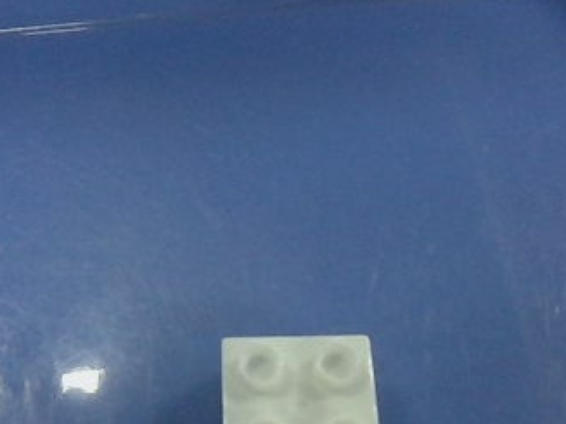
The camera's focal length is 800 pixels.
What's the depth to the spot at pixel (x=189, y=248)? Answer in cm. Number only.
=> 20.4
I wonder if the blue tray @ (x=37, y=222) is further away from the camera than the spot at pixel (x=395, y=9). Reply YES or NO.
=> NO
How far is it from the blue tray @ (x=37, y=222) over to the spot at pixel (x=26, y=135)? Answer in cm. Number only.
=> 2.9
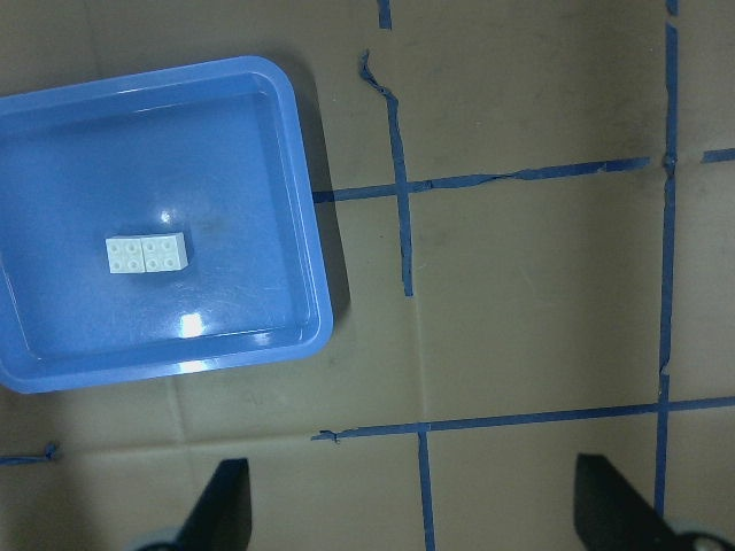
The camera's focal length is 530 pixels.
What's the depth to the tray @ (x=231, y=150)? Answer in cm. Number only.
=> 47.4
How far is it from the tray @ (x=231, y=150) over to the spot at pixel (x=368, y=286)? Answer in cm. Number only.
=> 17.4
